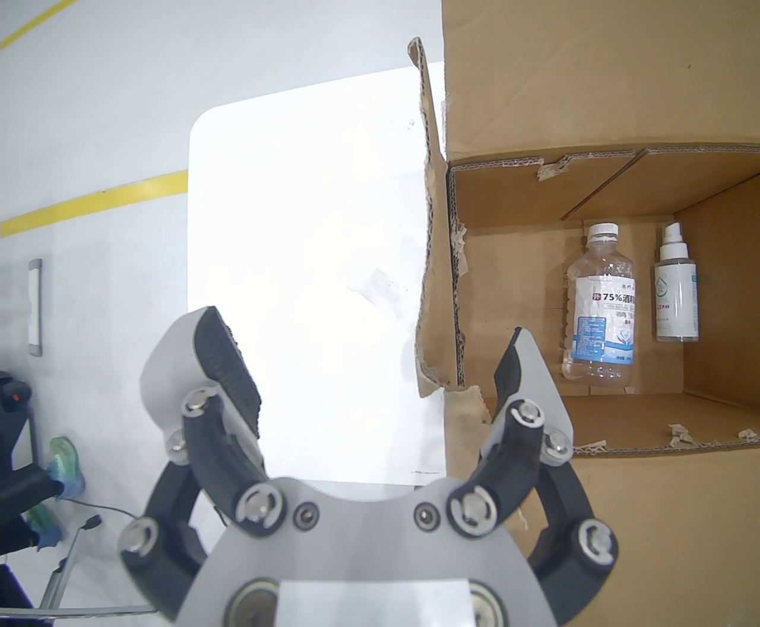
Question: Looking at this photo, what's the depth of the white printed label at x=605, y=301?
A: 291 mm B: 191 mm
Answer: A

Question: Can u tell how long the white printed label at x=605, y=301 is
A: 20 mm B: 91 mm C: 194 mm D: 43 mm
Answer: B

